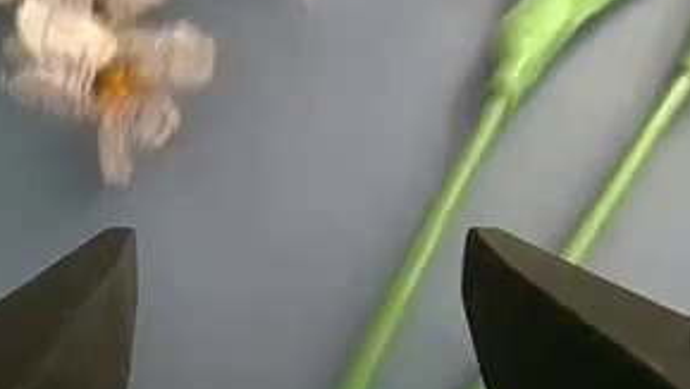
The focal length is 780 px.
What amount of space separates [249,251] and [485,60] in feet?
0.270

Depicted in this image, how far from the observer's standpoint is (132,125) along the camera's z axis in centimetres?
14.0

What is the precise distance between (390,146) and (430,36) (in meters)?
0.039

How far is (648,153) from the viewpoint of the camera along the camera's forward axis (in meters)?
0.182

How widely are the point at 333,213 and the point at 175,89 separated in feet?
0.129

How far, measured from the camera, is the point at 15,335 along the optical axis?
0.229ft

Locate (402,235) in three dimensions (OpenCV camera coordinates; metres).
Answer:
(0.010, 0.007, 0.152)

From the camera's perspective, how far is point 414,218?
0.508 feet

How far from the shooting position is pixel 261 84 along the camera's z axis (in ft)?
0.544

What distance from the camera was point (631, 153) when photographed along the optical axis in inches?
7.08

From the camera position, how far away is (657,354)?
75 millimetres

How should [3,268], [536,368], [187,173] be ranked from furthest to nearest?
[187,173], [3,268], [536,368]

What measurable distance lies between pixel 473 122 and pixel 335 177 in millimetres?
38

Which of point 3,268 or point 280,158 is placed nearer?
point 3,268

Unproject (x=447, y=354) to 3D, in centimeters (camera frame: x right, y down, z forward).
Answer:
(1.7, 2.7, 13.9)

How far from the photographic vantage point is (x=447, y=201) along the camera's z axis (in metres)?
0.157

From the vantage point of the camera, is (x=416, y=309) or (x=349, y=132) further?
(x=349, y=132)

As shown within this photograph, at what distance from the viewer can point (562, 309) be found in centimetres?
8.6

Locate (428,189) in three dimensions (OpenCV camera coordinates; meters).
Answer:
(0.016, -0.001, 0.161)

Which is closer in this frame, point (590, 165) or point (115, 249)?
point (115, 249)

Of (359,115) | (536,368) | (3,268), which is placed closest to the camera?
(536,368)

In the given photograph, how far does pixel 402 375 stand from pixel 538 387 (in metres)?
0.045
